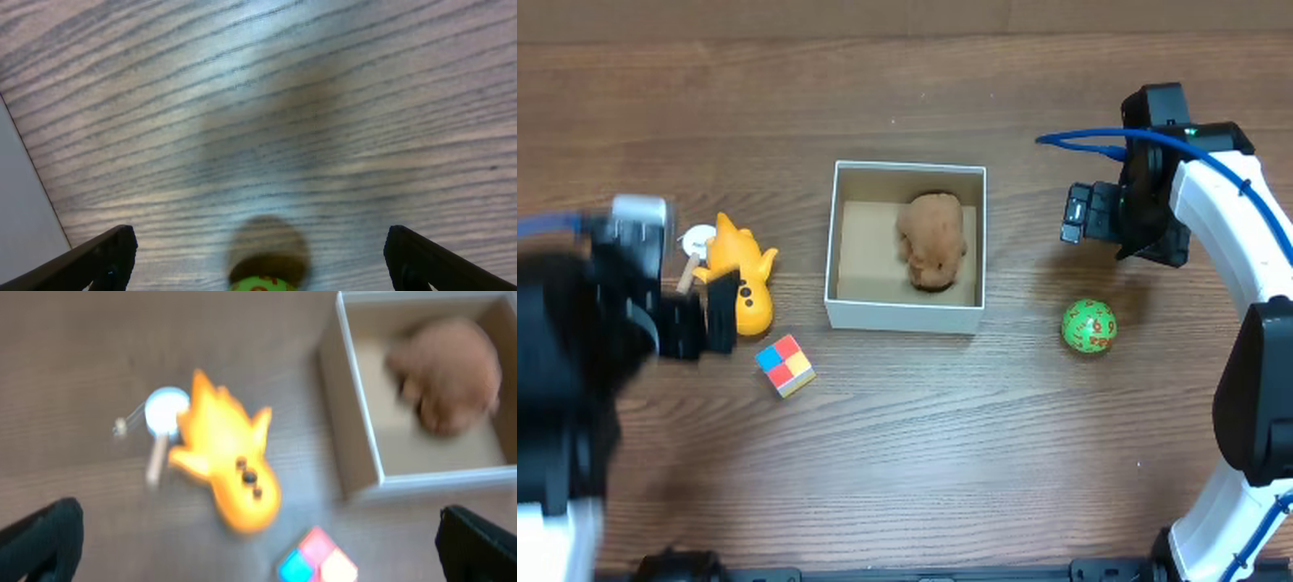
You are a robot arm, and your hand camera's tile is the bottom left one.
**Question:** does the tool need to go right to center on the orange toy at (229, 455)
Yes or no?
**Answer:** No.

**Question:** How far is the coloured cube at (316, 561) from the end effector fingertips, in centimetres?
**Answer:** Approx. 23.8 centimetres.

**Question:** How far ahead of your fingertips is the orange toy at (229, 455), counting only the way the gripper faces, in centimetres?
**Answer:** Approx. 19.4 centimetres.

